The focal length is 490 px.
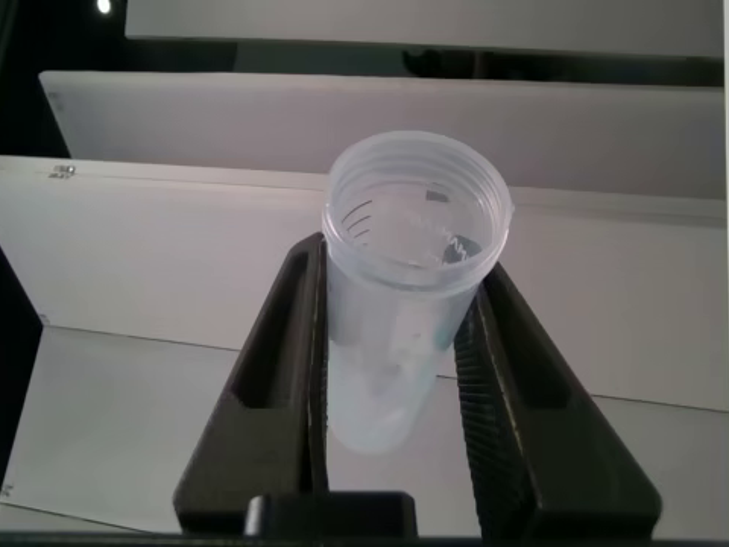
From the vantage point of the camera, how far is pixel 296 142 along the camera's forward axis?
3.496 feet

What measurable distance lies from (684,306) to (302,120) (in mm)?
786

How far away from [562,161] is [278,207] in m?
0.571

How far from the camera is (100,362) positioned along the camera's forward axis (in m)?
1.164

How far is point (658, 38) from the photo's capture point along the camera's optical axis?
4.221 ft

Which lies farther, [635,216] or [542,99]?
[542,99]

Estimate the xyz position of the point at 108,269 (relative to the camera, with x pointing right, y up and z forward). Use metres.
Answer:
(-0.563, 0.009, 1.047)

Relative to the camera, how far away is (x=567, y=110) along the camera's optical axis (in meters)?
0.944

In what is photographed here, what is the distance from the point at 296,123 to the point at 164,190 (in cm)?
31.7

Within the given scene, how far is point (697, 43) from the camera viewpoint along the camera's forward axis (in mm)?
1279

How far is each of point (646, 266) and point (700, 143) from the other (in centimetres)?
32.6

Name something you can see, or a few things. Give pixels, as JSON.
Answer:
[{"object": "tube", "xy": [412, 289]}]

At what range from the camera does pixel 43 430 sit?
114.1 cm

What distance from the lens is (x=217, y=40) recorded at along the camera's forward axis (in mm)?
1408

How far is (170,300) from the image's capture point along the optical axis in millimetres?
1065

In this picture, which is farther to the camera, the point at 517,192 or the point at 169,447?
the point at 169,447

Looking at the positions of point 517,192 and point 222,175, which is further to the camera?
point 222,175

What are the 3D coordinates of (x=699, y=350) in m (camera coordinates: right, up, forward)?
(0.581, -0.133, 0.879)
